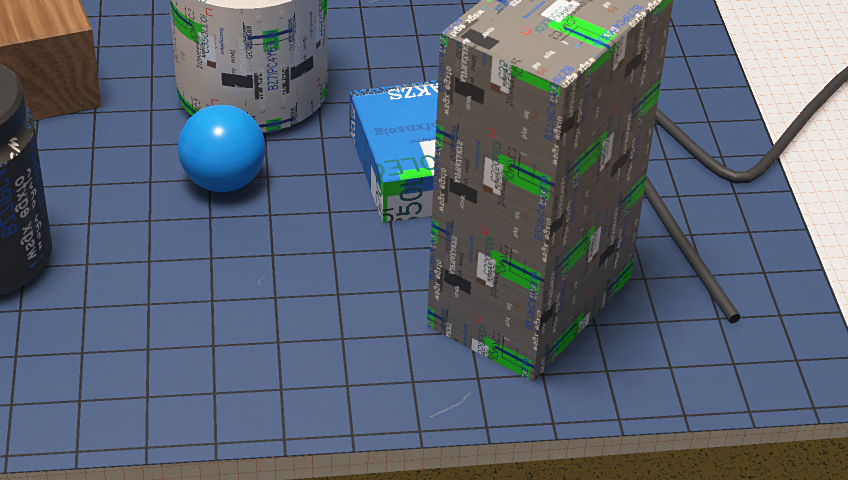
What distance is the ball at (221, 148) from the camera at?
Roughly 32.8 in
What distance is the box at (540, 169) from the camera at?
Roughly 27.4 in
What distance is the spot at pixel (788, 323) from the camera at?
Roughly 31.7 in
What distance is the spot at pixel (242, 135) from the camera at?
Roughly 32.9 in
What distance is the spot at pixel (57, 29) from the camera at?
Roughly 34.3 in
What distance is the spot at pixel (551, 160) from the camera at?
Roughly 27.1 in
How far away from the viewer does the spot at pixel (461, 9) sit?
Roughly 38.8 in
what is distance of the spot at pixel (278, 50) to the camera
Roughly 33.8 in
